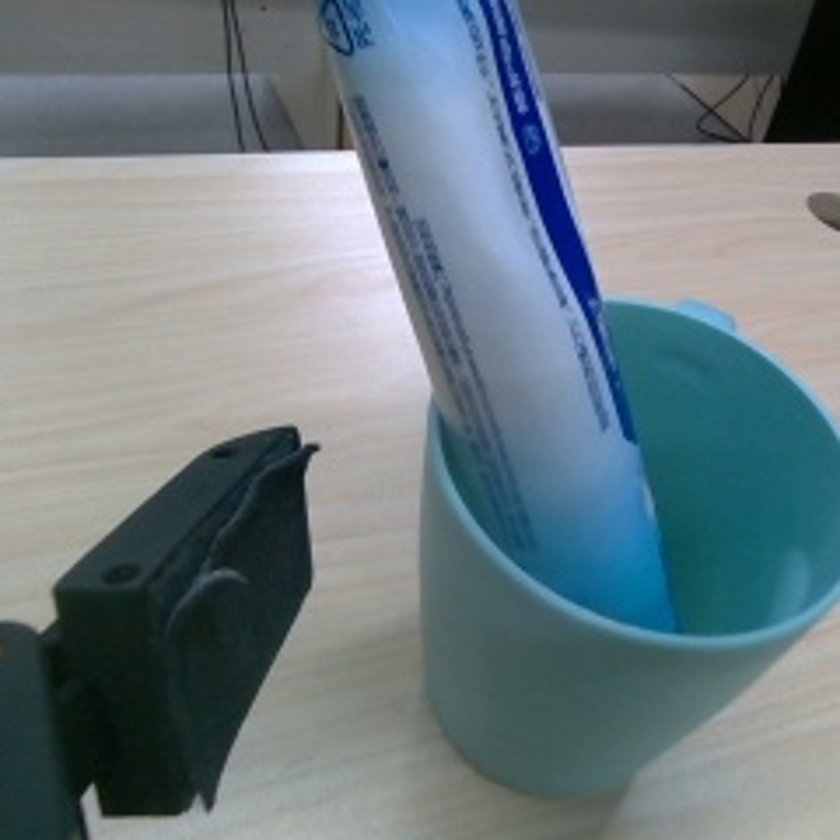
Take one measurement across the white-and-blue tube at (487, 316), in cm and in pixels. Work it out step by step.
Physical size ~ 3.1 cm
Endpoints: (418, 338), (592, 284)
Apparent size = sqrt((592 - 418)**2 + (338 - 284)**2) = 182 px
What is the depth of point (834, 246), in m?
0.43
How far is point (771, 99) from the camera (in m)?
2.03
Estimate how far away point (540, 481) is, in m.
0.13
